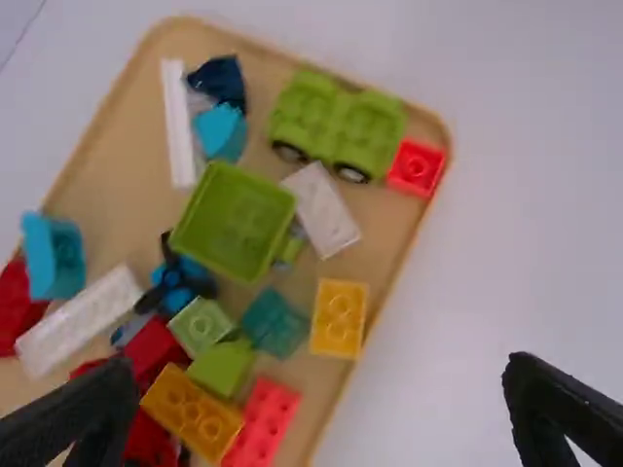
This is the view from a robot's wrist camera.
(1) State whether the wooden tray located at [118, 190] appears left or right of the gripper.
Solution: left
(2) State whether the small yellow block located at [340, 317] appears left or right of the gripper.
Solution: right
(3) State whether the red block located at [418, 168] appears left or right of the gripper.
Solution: right
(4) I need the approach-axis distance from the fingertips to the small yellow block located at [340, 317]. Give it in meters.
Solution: 0.127 meters
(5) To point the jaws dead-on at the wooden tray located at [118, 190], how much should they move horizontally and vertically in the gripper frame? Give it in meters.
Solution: left by 0.161 meters / down by 0.026 meters
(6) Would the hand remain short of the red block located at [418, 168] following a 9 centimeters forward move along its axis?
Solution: yes
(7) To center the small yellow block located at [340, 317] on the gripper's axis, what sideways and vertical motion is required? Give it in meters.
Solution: right by 0.013 meters / down by 0.082 meters
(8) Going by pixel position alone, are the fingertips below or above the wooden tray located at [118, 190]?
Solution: below
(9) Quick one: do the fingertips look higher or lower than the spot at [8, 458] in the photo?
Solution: higher
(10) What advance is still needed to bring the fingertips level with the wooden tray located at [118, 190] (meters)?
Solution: 0.217 meters
